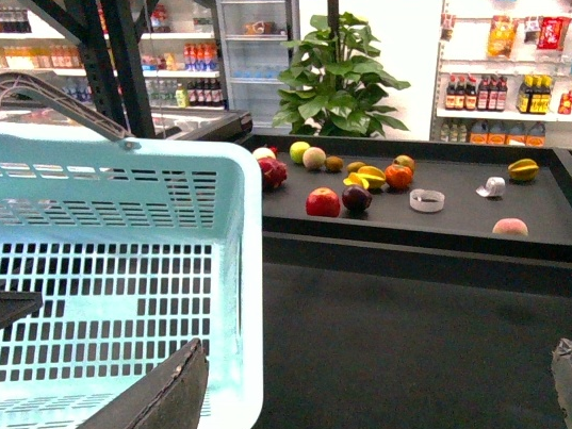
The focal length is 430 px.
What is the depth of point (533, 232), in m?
1.075
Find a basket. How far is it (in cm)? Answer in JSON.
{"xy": [134, 232], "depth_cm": 52.7}
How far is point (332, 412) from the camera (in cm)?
61.1
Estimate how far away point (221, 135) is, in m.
1.519
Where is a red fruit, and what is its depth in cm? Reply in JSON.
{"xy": [324, 200], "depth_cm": 113.5}
